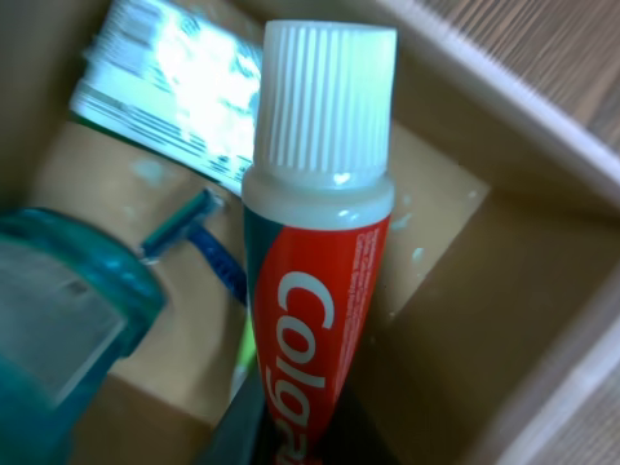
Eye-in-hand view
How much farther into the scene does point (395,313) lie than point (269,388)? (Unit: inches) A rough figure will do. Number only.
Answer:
6
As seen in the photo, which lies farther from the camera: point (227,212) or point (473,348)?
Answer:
point (227,212)
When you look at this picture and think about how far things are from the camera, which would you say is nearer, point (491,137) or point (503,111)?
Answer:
point (503,111)
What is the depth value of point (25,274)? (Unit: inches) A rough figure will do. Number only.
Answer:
5
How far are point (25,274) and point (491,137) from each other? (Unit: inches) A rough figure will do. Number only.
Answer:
6
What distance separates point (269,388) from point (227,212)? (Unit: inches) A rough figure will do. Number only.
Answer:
5
